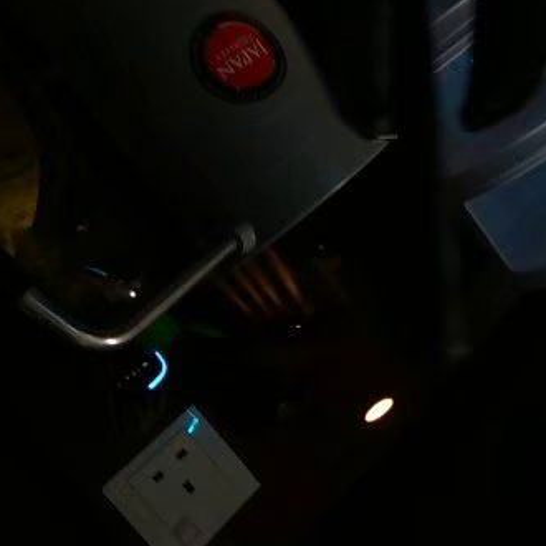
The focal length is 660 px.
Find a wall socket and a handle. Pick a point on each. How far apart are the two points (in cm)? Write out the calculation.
Wall socket: pixel (186, 485), depth ≈ 46.6 cm
Handle: pixel (240, 242), depth ≈ 32.5 cm
Offset across the image ≈ 19.3 cm
Depth offset = 46.6 − 32.5 = 14.1 cm
Total distance = √(offset across the image² + depth offset²) = √(19.3² + 14.1²) = 23.9 cm
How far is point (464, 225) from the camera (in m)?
0.541
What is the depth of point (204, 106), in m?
0.320
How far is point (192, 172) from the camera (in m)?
0.330
